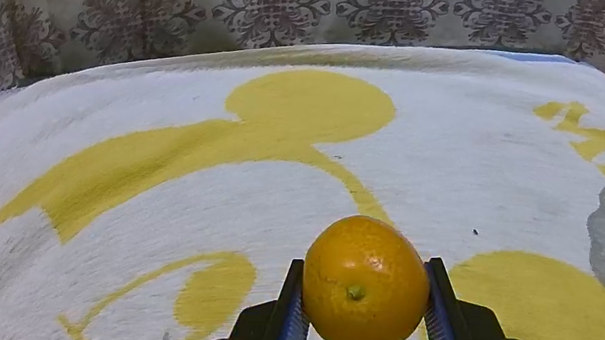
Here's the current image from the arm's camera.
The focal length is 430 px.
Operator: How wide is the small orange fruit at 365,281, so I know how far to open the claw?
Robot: 3.3 centimeters
